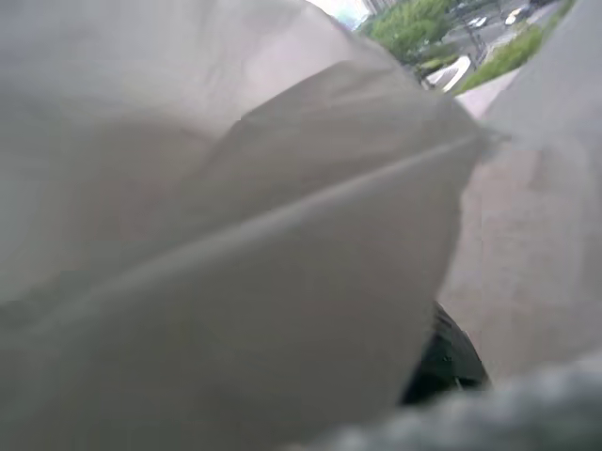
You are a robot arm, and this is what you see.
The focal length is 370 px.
| distance camera to the point at (73, 413) | 5.7 cm |
| the point at (73, 413) distance from the point at (50, 360) | 1.0 cm |
| camera range to the point at (190, 371) | 6.1 cm |
| the point at (55, 317) distance from viewpoint | 6.5 cm |
| line length the point at (55, 317) to the point at (150, 356) | 2.0 cm |
| the point at (134, 313) depth | 6.5 cm |
